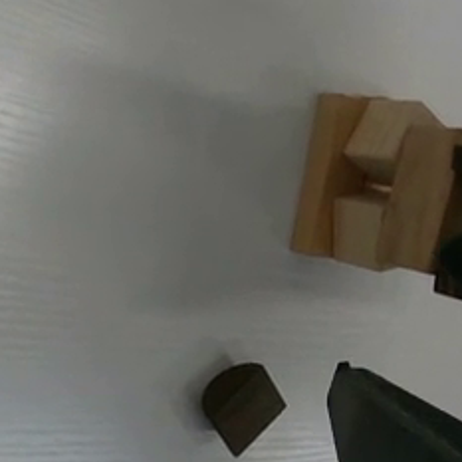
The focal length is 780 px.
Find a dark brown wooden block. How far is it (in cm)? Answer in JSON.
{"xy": [244, 401], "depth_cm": 35.3}
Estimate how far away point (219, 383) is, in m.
0.36
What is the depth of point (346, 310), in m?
0.40
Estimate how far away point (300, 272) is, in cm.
37.4
